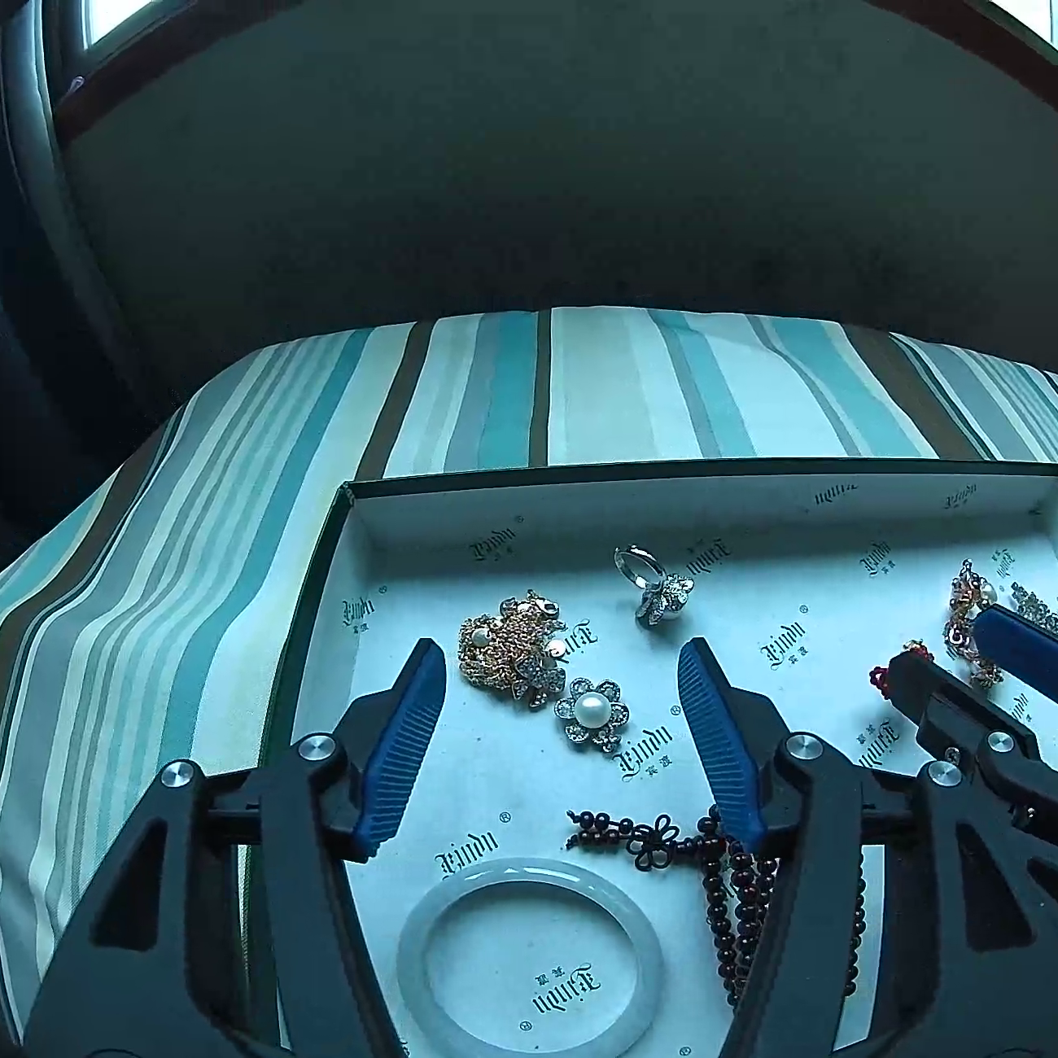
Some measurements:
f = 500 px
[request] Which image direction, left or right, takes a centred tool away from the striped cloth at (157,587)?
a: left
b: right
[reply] b
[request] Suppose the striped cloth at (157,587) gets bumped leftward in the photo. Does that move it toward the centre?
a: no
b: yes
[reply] a
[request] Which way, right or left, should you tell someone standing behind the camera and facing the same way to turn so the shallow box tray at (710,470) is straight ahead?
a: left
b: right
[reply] b
